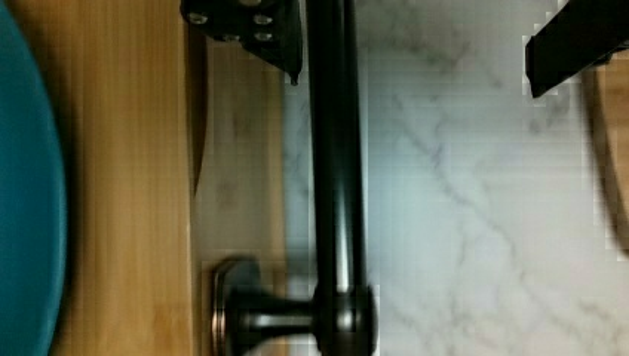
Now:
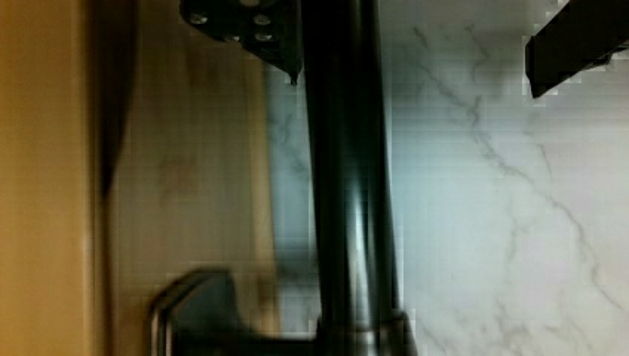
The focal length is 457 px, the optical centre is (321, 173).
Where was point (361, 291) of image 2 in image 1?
[342, 266]
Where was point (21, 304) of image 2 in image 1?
[148, 259]
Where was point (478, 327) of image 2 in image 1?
[435, 315]
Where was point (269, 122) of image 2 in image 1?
[284, 156]
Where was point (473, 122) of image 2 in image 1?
[436, 162]
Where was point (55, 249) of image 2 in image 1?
[170, 229]
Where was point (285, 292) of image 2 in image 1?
[292, 281]
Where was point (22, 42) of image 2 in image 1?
[156, 112]
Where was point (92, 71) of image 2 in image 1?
[194, 130]
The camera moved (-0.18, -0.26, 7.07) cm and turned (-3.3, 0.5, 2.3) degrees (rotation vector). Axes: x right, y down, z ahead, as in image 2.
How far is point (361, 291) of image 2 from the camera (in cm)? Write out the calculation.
Match in image 1: (342, 266)
Lens distortion: small
Without the rotation = (342, 266) rotated by (3.3, -0.5, -2.3) degrees = (341, 238)
Parallax in y = 238 - 291 = -53 px
Pixels from centre = 238 - 173 = 65 px
Depth = (focal length × move down - pixels from centre × move ahead) / parallax = (457 × (-0.26) - 65 × 7.07) / (-53) = (-118.82 - 459.55) / (-53) = -578.37 / (-53) = 10.9 cm
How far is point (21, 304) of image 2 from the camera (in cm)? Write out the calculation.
Match in image 1: (148, 259)
Lens distortion: small
Without the rotation = (148, 259) rotated by (3.3, -0.5, -2.3) degrees = (148, 239)
Parallax in x = 148 - 21 = 127 px
Pixels from centre = 148 - 321 = -173 px
Depth = (focal length × move right - pixels from centre × move ahead) / parallax = (457 × (-0.18) - (-173) × 7.07) / 127 = (-82.26 - (-1223.11)) / 127 = 1140.85 / 127 = 9.0 cm
